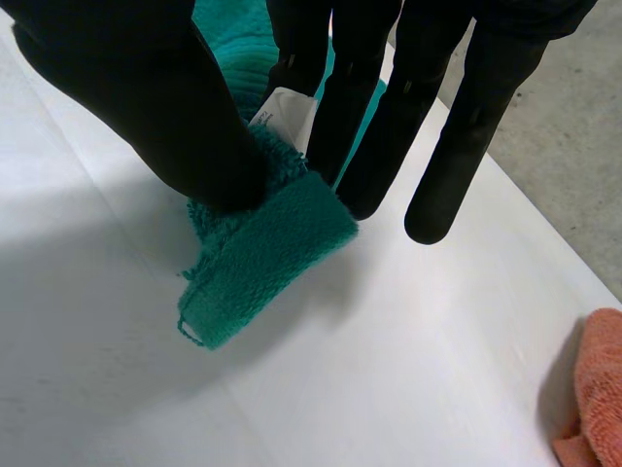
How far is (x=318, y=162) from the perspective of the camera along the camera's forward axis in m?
0.15

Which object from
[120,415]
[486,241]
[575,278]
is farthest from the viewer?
[575,278]

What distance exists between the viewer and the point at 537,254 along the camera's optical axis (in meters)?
0.39

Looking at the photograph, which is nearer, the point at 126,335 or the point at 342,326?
the point at 126,335

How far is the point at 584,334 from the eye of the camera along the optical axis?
275 millimetres

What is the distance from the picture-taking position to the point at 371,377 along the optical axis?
0.15 m

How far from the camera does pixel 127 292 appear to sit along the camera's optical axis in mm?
121

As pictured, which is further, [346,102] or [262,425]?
[346,102]

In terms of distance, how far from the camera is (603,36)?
1.489 feet

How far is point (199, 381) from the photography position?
0.12 meters

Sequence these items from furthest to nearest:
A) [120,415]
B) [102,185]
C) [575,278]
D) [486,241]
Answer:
[575,278], [486,241], [102,185], [120,415]

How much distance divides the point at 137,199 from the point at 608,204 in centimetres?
57.4

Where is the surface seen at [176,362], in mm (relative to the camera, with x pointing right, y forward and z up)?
(-40, 116, -40)

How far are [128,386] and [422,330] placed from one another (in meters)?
0.14

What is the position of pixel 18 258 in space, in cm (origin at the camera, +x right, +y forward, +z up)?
(-8.4, 11.0, -0.8)

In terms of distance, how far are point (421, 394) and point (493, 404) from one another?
53 mm

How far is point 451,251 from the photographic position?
0.27 meters

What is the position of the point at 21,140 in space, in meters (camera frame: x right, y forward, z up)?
(-0.101, 0.133, 0.032)

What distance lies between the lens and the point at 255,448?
0.11 meters

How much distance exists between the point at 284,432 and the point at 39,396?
0.224ft

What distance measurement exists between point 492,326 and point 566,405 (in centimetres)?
6.5

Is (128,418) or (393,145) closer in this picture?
(128,418)

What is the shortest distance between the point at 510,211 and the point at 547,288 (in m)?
0.12
